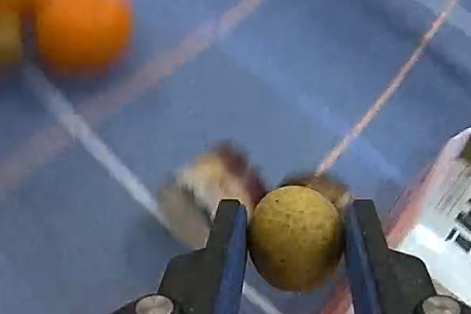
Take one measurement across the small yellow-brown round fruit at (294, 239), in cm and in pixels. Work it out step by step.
Actual size ~ 2.7 cm
Endpoints: (293, 293), (297, 185)
Size in the image = sqrt((297 - 293)**2 + (293 - 185)**2) = 108 px
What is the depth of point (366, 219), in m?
0.107
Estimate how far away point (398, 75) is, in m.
0.263
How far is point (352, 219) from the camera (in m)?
0.108
